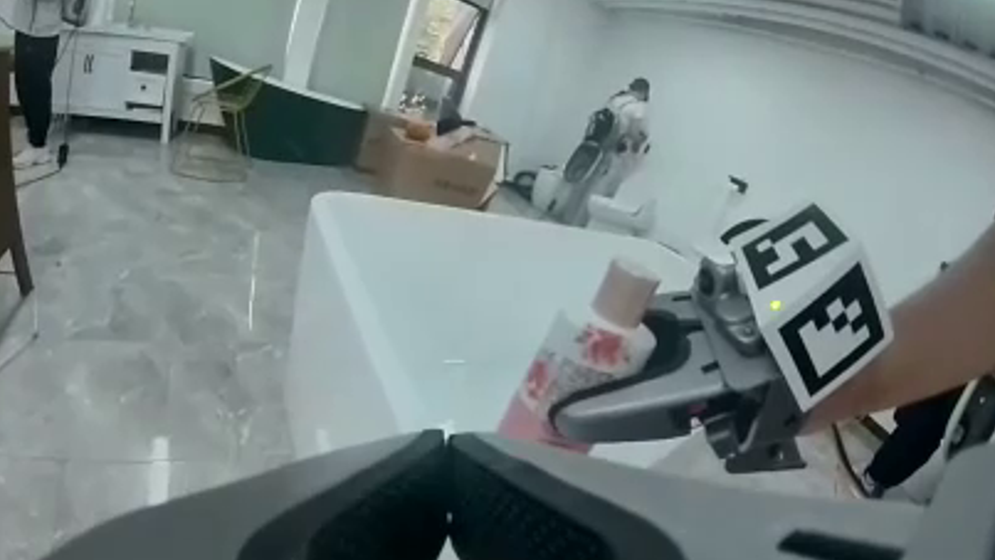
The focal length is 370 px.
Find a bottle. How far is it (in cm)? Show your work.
Location: (601, 341)
Edge pixels: (547, 337), (617, 379)
Apparent size = sqrt((617 - 547)^2 + (379 - 337)^2) = 82 px
Real size ≈ 4.8 cm
Distance = focal length * real size / apparent size = 370 * 4.8 / 82 = 21.7 cm
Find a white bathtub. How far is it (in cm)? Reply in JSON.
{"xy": [425, 307], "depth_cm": 101.8}
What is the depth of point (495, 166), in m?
2.77
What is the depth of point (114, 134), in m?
2.17
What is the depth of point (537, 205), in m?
4.12
